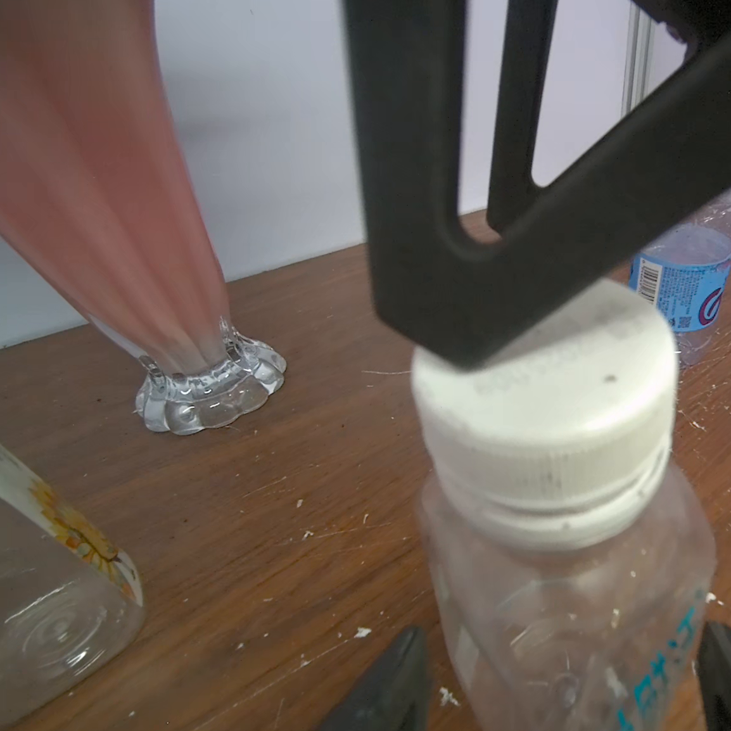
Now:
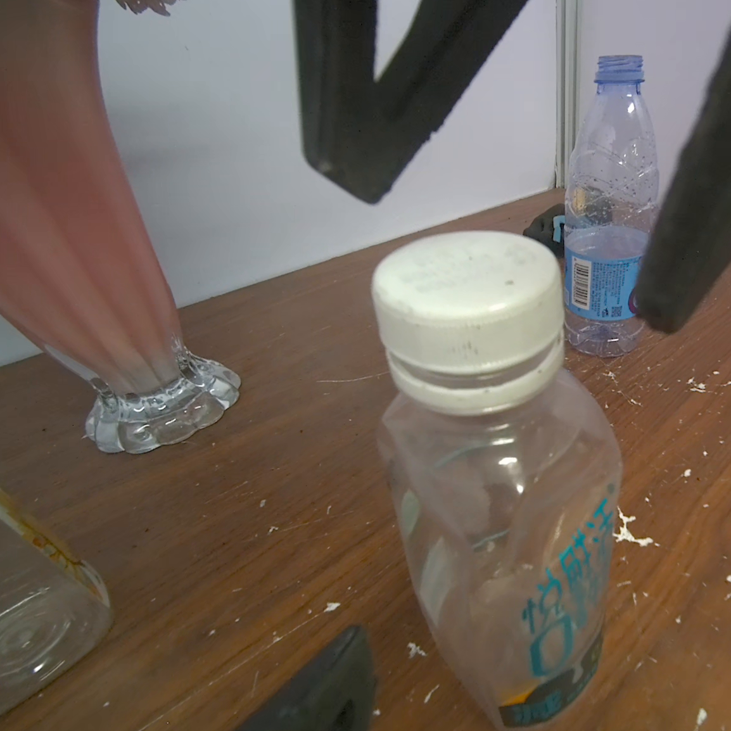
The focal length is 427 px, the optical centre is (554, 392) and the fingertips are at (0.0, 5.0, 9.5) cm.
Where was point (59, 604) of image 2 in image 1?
[95, 595]
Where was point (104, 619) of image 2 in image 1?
[136, 617]
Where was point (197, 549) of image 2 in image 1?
[232, 548]
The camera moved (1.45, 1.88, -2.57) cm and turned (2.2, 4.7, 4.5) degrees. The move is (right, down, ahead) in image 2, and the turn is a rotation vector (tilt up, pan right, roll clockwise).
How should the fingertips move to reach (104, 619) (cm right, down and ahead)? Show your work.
In image 1: (136, 617)
Lens distortion: small
Corrected for the turn = (136, 617) rotated by (-2.2, -4.7, -4.5) degrees = (72, 698)
Disparity in y = 698 − 619 = 79 px
Pixels from centre = 698 − 392 = 306 px
Depth = (focal length × move down − pixels from centre × move ahead) / disparity = (427 × 1.88 − 306 × (-2.57)) / 79 = (802.76 − (-786.42)) / 79 = 1589.18 / 79 = 20.1 cm
Right of the camera ≈ -21.5 cm
Down from the camera ≈ 10.0 cm
From the fingertips = (right, down, depth) − fingertips = (-21.5, 10.0, 20.1) − (0.0, 5.0, 9.5) = (-21.5, 5.0, 10.6) cm
If I closed now, would that point be between the fingertips? no
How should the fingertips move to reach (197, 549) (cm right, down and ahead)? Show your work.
In image 1: (232, 548)
Lens distortion: small
Corrected for the turn = (232, 548) rotated by (-2.2, -4.7, -4.5) degrees = (183, 607)
Disparity in y = 607 − 549 = 58 px
Pixels from centre = 607 − 392 = 215 px
Depth = (focal length × move down − pixels from centre × move ahead) / disparity = (427 × 1.88 − 215 × (-2.57)) / 58 = (802.76 − (-552.55)) / 58 = 1355.31 / 58 = 23.4 cm
Right of the camera ≈ -19.7 cm
Down from the camera ≈ 8.0 cm
From the fingertips = (right, down, depth) − fingertips = (-19.7, 8.0, 23.4) − (0.0, 5.0, 9.5) = (-19.7, 3.0, 13.9) cm
If I closed now, would that point be between the fingertips? no
